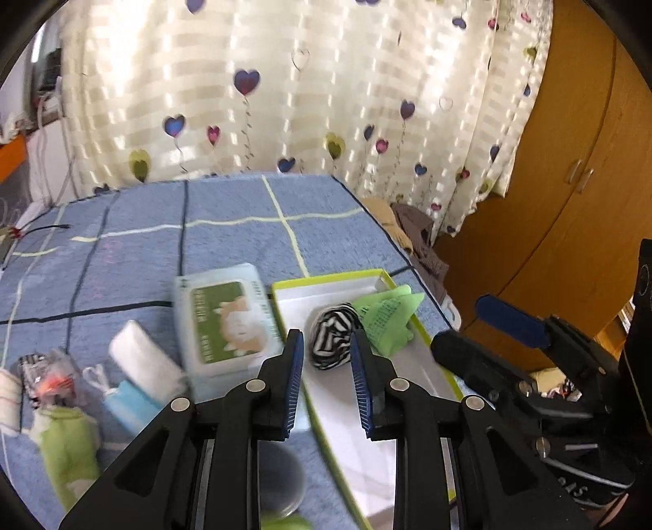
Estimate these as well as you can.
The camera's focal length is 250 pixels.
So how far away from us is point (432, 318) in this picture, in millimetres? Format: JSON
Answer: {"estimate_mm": 320}
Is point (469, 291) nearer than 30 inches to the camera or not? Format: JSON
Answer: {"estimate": false}
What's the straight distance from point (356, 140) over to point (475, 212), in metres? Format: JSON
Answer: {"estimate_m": 0.607}
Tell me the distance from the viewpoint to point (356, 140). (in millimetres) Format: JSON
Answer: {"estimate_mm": 568}
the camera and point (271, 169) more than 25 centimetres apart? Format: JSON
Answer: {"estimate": true}
